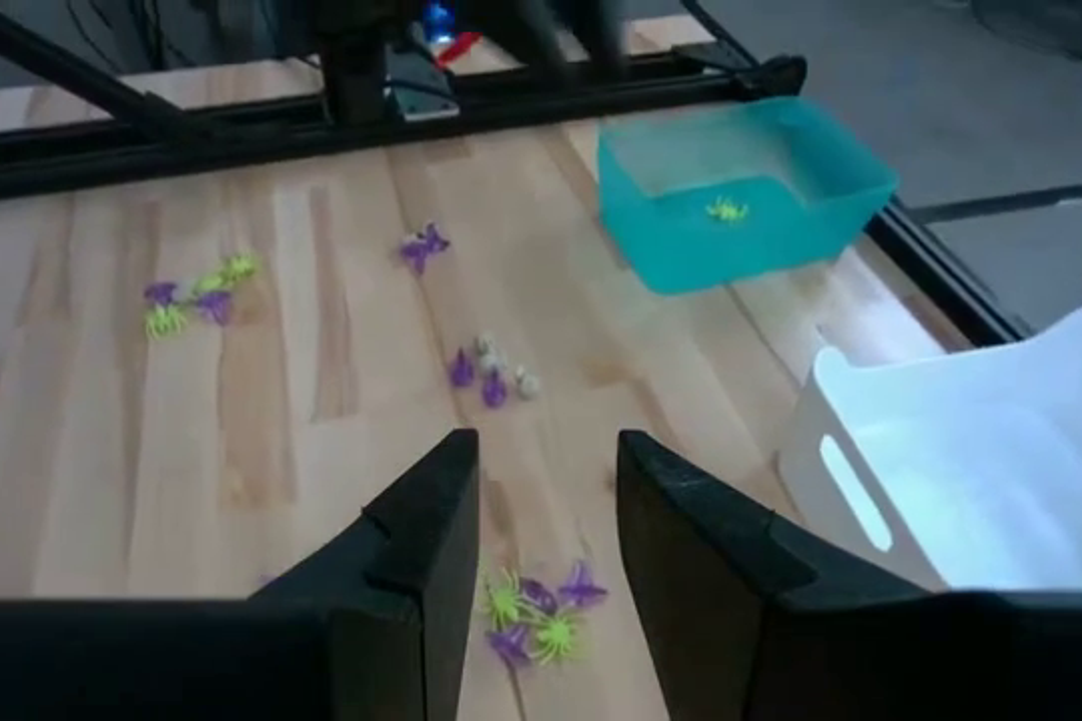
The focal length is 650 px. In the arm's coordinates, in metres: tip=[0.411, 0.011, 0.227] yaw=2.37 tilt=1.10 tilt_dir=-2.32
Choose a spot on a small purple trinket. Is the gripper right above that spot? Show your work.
Small purple trinket: pixel (495, 389)
Going straight down, the gripper lands: below the image
Offset right in the image ≈ -0.021 m
Offset up in the image ≈ 0.198 m
Image right, in the arm's axes = (cos(yaw), sin(yaw)) = (cos(2.37), sin(2.37)) = (-0.717, 0.697)
Image up, in the arm's axes = (-sin(yaw), cos(yaw)) = (-0.697, -0.717)
Move = offset right × image right + offset up × image up = -0.021 × (-0.717, 0.697) + 0.198 × (-0.697, -0.717) = (-0.123, -0.157) m
New position = tip + move = (0.411, 0.011) + (-0.123, -0.157) = (0.288, -0.146) m
Distance to move = √((-0.123)² + (-0.157)²) = 0.199 m
Lined up (within 0.02 m)? 0.199 ≥ 0.02, so no
